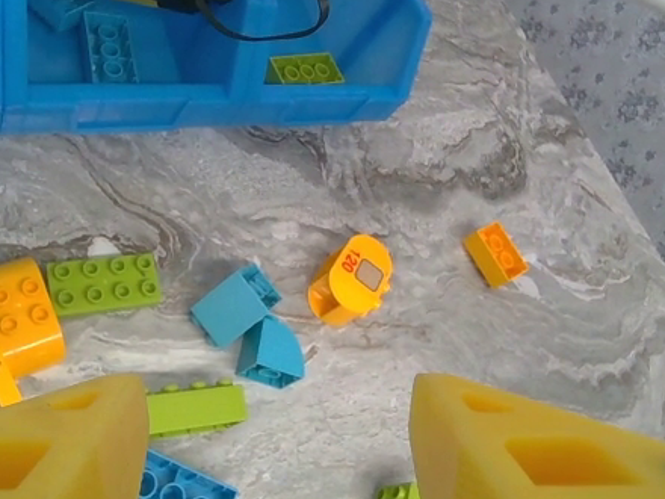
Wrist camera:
> With image rows numbered from the top starting at zero, is the row number of the small orange brick at (494, 253) larger than that of the green brick at (304, 68)?
yes
> From which side should air be blown at the small orange brick at (494, 253) to move it toward the photo's middle, left or right?
right
> If a marble started at the small orange brick at (494, 253) and rolled straight toward the left edge of the photo, would it cross the photo's centre line?
yes
> If the green brick at (304, 68) rolls and bumps the orange square brick at (21, 312), does the orange square brick at (21, 312) get pushed right or left as the camera sees it?
left
> To get the orange square brick at (21, 312) sharp after focusing on the green brick at (304, 68), would the focus have to move farther out?
no
> Which of the image's two halves, left or right, should you print if you want the green plate at (105, 282) in the print?
left
